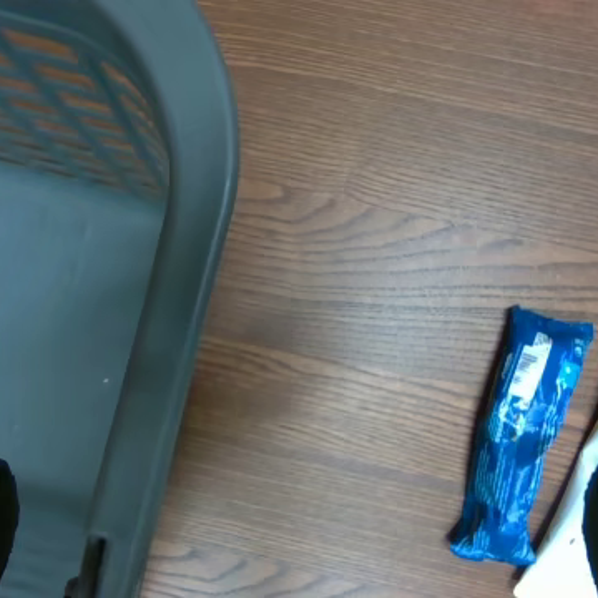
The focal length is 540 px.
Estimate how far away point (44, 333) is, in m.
0.39
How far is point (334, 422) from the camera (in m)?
0.41
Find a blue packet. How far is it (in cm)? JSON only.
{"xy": [547, 346], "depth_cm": 38.5}
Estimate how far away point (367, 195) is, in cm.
41.4
